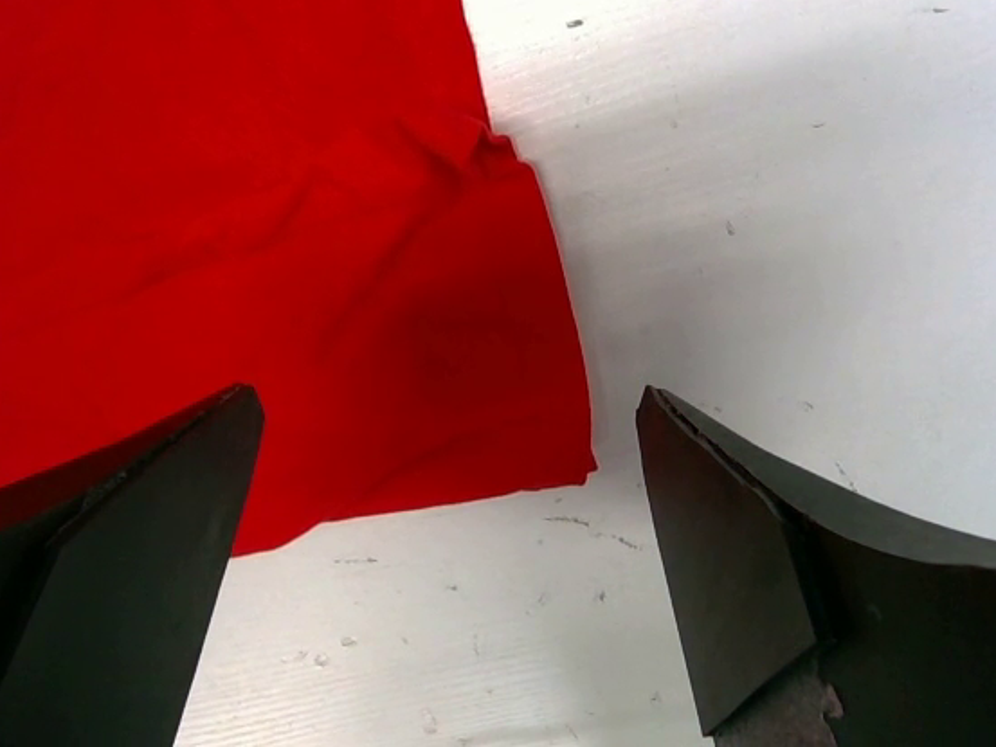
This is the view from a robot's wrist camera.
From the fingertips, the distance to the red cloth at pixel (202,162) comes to 11.4 cm.
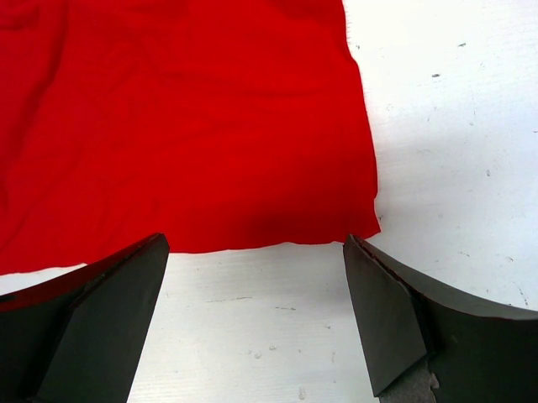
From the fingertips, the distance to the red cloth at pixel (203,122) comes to 11.5 cm.
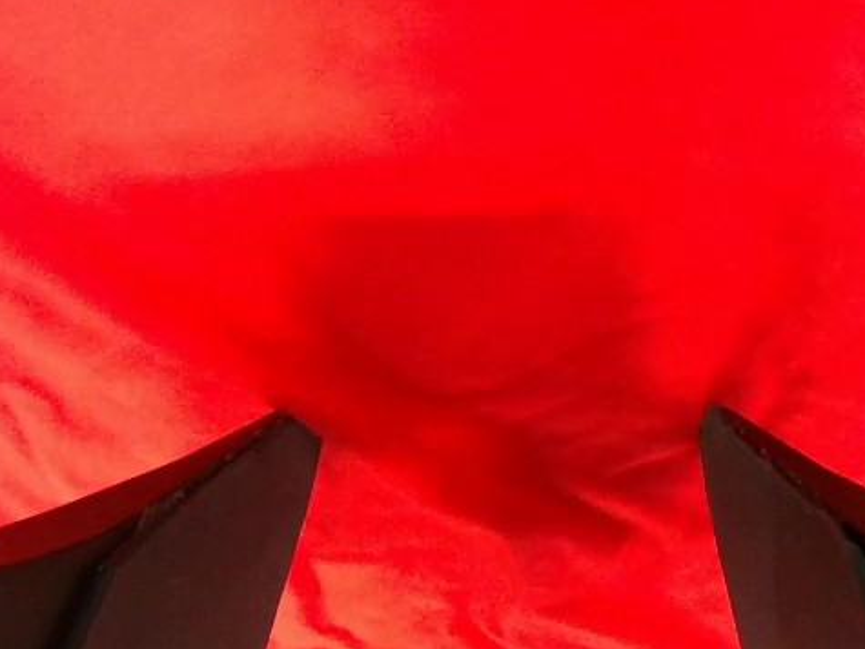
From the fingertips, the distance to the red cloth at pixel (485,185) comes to 5.3 cm.
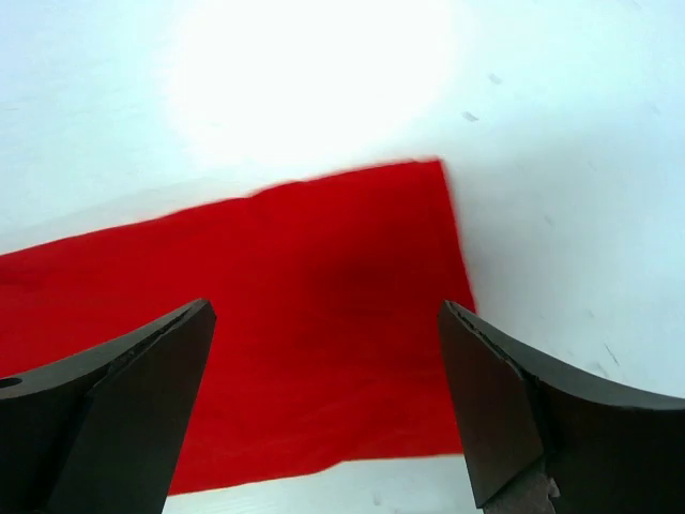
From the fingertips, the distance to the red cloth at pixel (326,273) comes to 10.8 cm.
